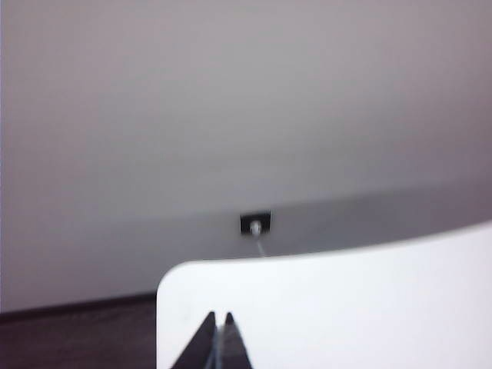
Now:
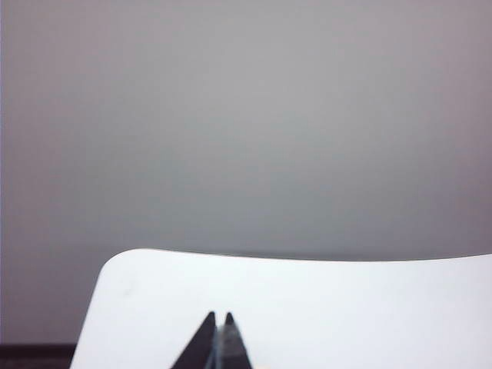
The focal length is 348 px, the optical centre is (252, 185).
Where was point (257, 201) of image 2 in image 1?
[278, 162]
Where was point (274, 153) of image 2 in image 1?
[291, 115]
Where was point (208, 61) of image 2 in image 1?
[209, 32]
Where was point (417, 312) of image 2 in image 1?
[451, 298]
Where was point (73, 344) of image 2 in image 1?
[128, 295]
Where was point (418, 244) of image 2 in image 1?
[444, 174]
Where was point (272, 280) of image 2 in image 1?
[311, 283]
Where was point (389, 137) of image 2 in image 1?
[416, 79]
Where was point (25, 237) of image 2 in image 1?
[63, 225]
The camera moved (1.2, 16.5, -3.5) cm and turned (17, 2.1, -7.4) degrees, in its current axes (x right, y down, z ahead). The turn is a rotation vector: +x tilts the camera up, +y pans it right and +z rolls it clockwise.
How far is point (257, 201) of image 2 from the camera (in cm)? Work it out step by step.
Same point in image 1: (278, 162)
Lens distortion: small
Without the rotation = (278, 162) rotated by (-17, -2.1, 7.4) degrees = (262, 269)
Disparity in y = 269 - 201 = 68 px
Pixels from centre = 269 - 185 = 84 px
Depth = (focal length * move down - pixels from centre * move ahead) / disparity = (348 * 16.5 - 84 * (-3.5)) / 68 = (5742 - (-294)) / 68 = 6036 / 68 = 88.8 cm
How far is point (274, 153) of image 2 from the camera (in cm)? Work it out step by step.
Same point in image 1: (291, 115)
Lens distortion: small
Without the rotation = (291, 115) rotated by (-17, -2.1, 7.4) degrees = (280, 224)
Disparity in y = 224 - 153 = 71 px
Pixels from centre = 224 - 185 = 39 px
Depth = (focal length * move down - pixels from centre * move ahead) / disparity = (348 * 16.5 - 39 * (-3.5)) / 71 = (5742 - (-136.5)) / 71 = 5878.5 / 71 = 82.8 cm
